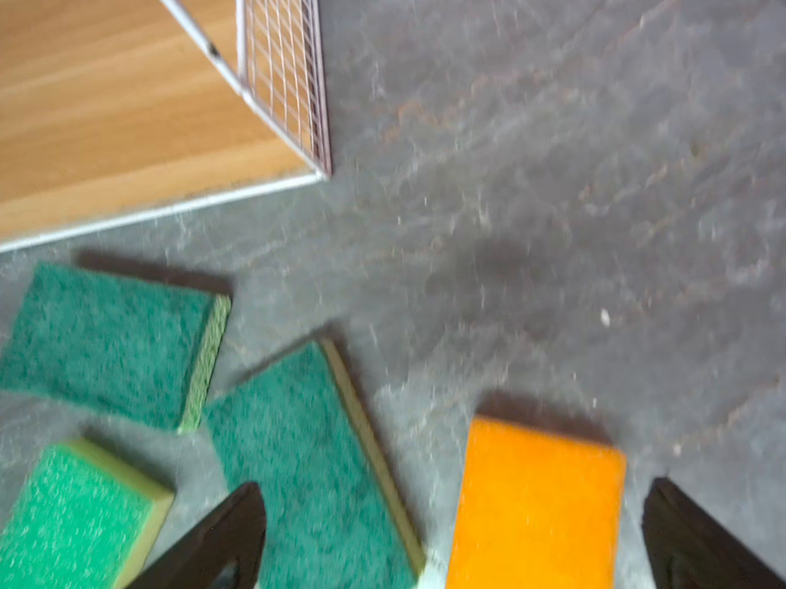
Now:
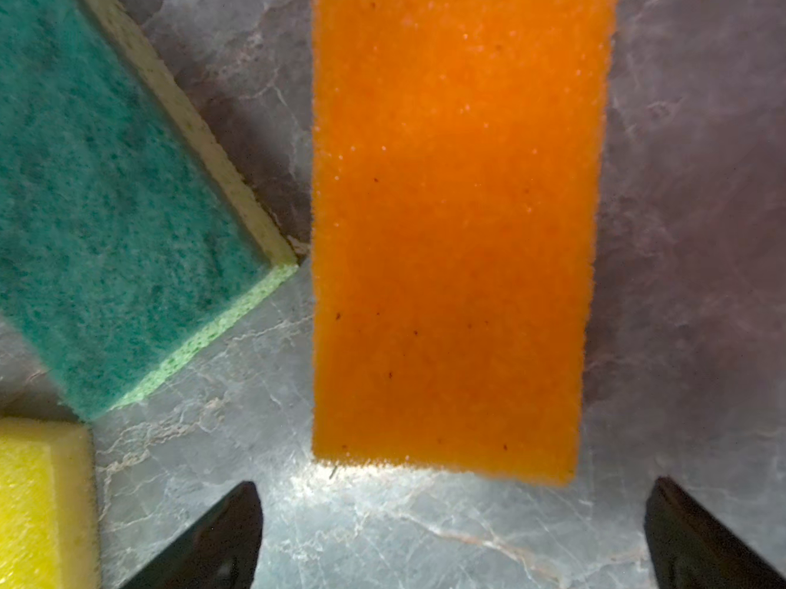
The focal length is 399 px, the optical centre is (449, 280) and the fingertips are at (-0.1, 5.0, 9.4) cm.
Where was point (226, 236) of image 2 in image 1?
[400, 562]
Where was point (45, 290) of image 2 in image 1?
[286, 568]
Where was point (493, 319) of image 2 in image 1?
out of view
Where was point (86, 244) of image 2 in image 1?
[317, 545]
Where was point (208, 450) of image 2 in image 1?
out of view
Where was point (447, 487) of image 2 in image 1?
out of view
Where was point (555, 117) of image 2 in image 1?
[590, 532]
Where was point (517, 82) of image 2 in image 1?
[570, 508]
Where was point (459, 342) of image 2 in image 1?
out of view
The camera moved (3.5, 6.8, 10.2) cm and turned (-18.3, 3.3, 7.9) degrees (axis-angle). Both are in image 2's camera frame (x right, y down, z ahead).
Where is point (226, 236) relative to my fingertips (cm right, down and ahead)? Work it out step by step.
In image 1: (400, 562)
Lens distortion: small
Corrected for the turn = (400, 562) rotated by (18.3, -3.3, -7.9) degrees = (411, 408)
Disparity in x = 411 - 226 = 185 px
Pixels from centre = 411 - 449 = -38 px
Depth = (focal length * move right - pixels from centre * move ahead) / disparity = (399 * 3.5 - (-38) * 10.2) / 185 = (1396.5 - (-387.6)) / 185 = 1784.1 / 185 = 9.6 cm
Right of the camera = (x - centre x) * depth / focal length = (226 - 449) * 9.6 / 399 = -5.4 cm
Down from the camera = (y - centre y) * depth / focal length = (236 - 280) * 9.6 / 399 = -1.1 cm
From the fingertips = (right, down, depth) - fingertips = (-5.4, -1.1, 9.6) - (-0.1, 5.0, 9.4) = (-5.3, -6.1, 0.2) cm
Between the fingers? no
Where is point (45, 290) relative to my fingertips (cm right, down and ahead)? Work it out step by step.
In image 1: (286, 568)
Lens distortion: small
Corrected for the turn = (286, 568) rotated by (18.3, -3.3, -7.9) degrees = (315, 427)
Disparity in x = 315 - 45 = 270 px
Pixels from centre = 315 - 449 = -134 px
Depth = (focal length * move right - pixels from centre * move ahead) / disparity = (399 * 3.5 - (-134) * 10.2) / 270 = (1396.5 - (-1366.8)) / 270 = 2763.3 / 270 = 10.2 cm
Right of the camera = (x - centre x) * depth / focal length = (45 - 449) * 10.2 / 399 = -10.3 cm
Down from the camera = (y - centre y) * depth / focal length = (290 - 280) * 10.2 / 399 = 0.3 cm
From the fingertips = (right, down, depth) - fingertips = (-10.3, 0.3, 10.2) - (-0.1, 5.0, 9.4) = (-10.2, -4.7, 0.8) cm
Between the fingers? no
